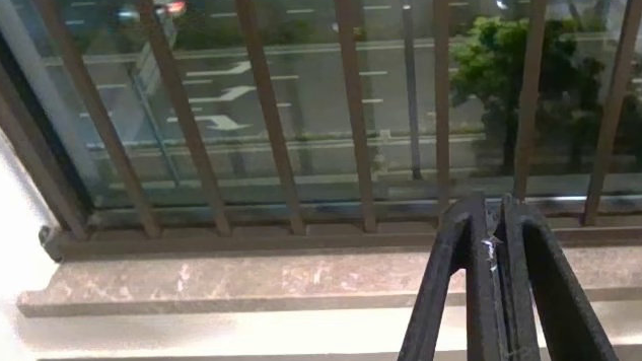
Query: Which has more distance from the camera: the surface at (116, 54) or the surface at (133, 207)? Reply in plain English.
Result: Of the pair the surface at (133, 207) and the surface at (116, 54), the one farther out is the surface at (133, 207).
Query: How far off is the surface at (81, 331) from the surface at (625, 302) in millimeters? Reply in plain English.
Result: The distance from the surface at (625, 302) to the surface at (81, 331) is 990 millimetres.
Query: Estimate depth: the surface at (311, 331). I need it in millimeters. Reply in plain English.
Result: Along the camera's viewing axis, the surface at (311, 331) is 1221 millimetres out.
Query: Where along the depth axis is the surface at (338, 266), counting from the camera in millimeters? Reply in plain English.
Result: Along the camera's viewing axis, the surface at (338, 266) is 1139 millimetres out.
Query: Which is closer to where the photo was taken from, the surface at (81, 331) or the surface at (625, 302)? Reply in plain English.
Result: From the camera's viewpoint, the closer of the surface at (81, 331) and the surface at (625, 302) is the surface at (625, 302).
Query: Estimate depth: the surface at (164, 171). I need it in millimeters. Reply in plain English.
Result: The surface at (164, 171) is at a depth of 1144 millimetres.
